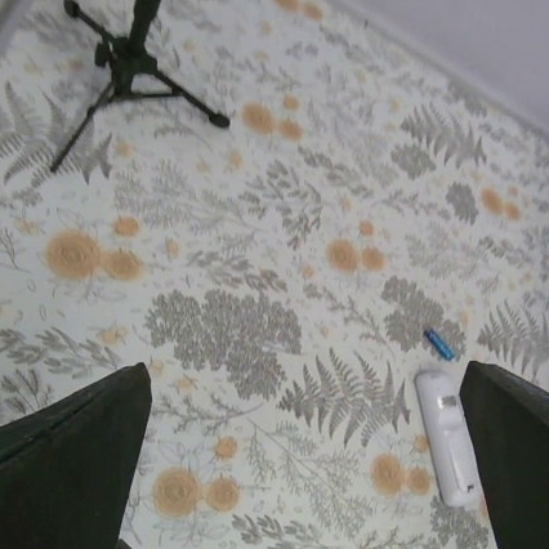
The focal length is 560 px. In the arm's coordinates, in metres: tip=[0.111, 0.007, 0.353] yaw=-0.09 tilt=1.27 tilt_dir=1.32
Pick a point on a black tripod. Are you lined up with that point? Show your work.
Black tripod: pixel (134, 62)
Spot straight below the gripper: (103, 463)
Gap right in the picture ≈ -0.030 m (measured in the arm's xy plane; from this camera angle, the point appears right of the landing spot)
Gap up in the picture ≈ 0.336 m
Picture right, in the arm's axes = (cos(yaw), sin(yaw)) = (cos(-0.09), sin(-0.09)) = (0.996, -0.090)
Picture up, in the arm's axes = (-sin(yaw), cos(yaw)) = (0.090, 0.996)
Move = gap right × picture right + gap up × picture up = -0.030 × (0.996, -0.090) + 0.336 × (0.090, 0.996) = (0.000, 0.337) m
Target = tip + move = (0.111, 0.007) + (0.000, 0.337) = (0.111, 0.344) m
Length of the move = √(0.000² + 0.337²) = 0.337 m
Lined up (within 0.02 m)? 0.337 ≥ 0.02, so no
